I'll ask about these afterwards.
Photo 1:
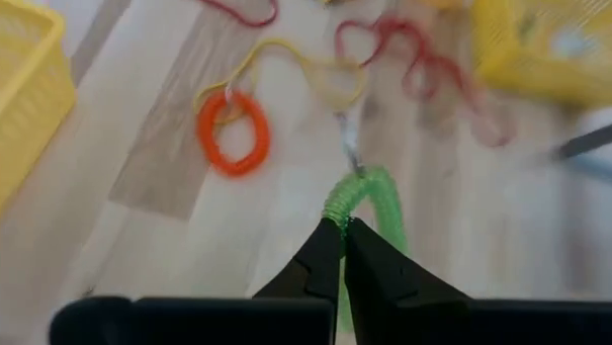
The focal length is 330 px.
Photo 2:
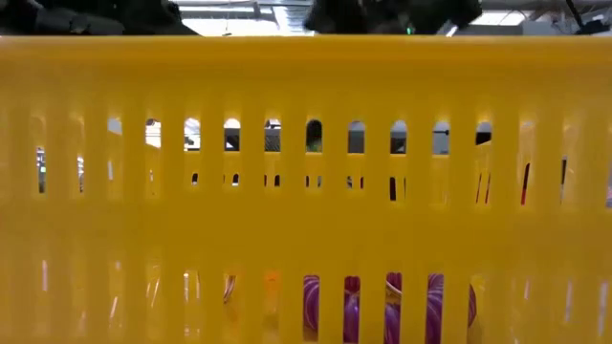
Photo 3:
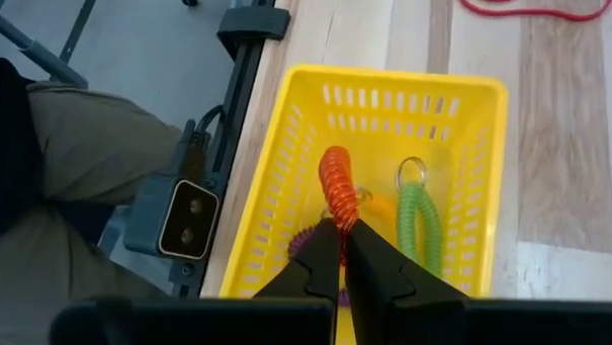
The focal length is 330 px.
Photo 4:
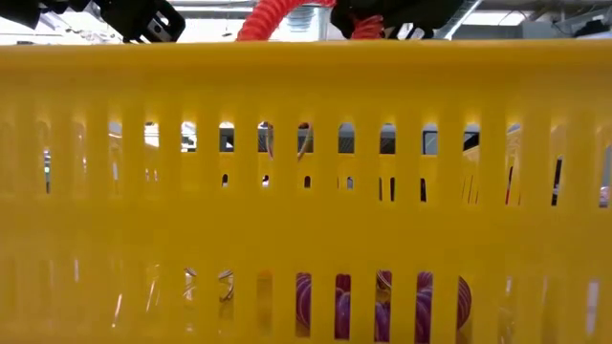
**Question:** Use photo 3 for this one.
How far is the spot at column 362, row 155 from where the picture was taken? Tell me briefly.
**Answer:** Looks like 217mm.

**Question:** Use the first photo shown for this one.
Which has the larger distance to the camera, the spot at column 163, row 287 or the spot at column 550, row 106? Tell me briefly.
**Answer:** The spot at column 550, row 106 lies farther out.

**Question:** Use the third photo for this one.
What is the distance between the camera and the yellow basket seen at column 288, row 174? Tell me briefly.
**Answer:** About 195mm.

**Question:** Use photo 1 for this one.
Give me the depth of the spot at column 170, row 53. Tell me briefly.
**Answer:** It's 220mm away.

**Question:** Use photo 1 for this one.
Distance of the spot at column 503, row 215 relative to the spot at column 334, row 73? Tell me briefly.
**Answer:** approx 167mm

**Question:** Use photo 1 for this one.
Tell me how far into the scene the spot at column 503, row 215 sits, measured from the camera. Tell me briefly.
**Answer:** Somewhere near 245mm.

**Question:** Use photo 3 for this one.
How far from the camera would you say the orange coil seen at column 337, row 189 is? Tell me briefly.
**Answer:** About 113mm.

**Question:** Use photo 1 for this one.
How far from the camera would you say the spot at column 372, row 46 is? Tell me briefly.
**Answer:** Roughly 264mm from the viewpoint.

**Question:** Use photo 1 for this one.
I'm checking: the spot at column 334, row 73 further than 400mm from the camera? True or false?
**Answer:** false

